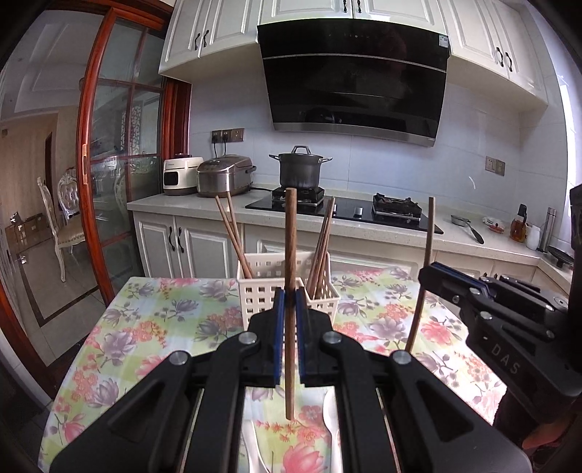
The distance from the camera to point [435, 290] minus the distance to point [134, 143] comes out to -98.5 centimeters.
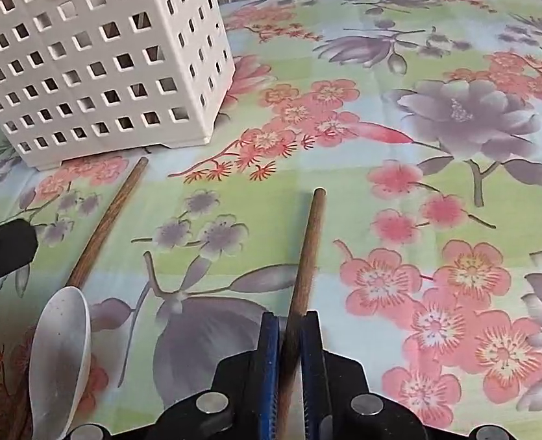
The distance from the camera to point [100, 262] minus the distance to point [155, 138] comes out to -3.5 centimeters.
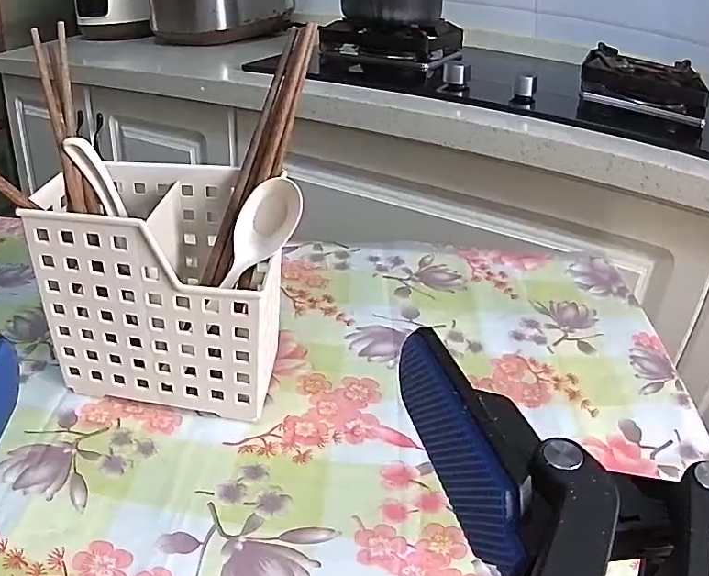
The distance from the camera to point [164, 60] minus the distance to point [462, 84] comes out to 19.5 centimeters.
